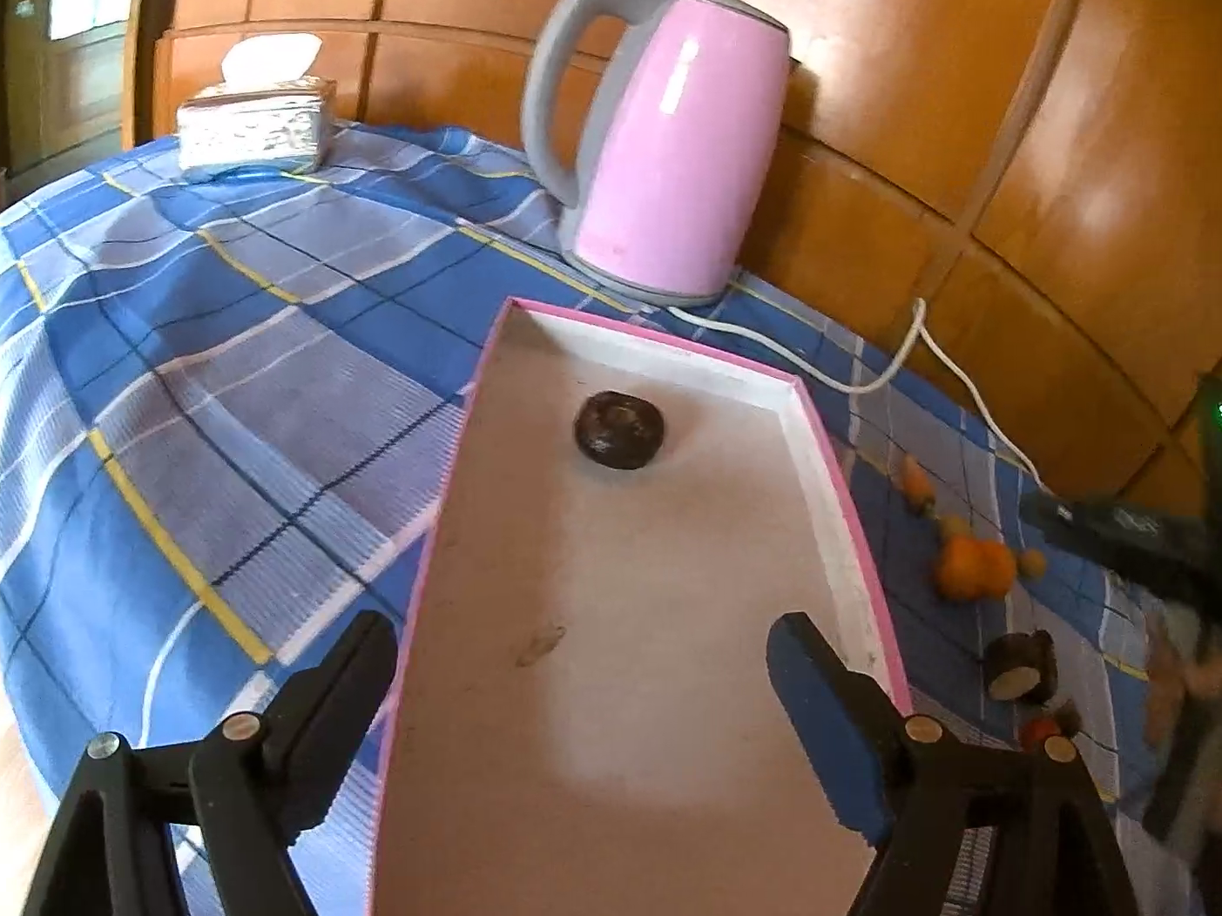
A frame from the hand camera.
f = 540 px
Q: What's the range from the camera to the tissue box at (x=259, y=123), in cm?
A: about 39.1 centimetres
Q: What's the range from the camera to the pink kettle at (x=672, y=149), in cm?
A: about 31.1 centimetres
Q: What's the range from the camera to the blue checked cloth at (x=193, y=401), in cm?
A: about 21.6 centimetres
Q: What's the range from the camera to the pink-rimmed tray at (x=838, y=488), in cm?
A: about 25.5 centimetres
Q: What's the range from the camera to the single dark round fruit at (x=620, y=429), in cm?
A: about 24.6 centimetres
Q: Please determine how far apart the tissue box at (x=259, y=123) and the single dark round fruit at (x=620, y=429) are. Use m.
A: about 0.506 metres
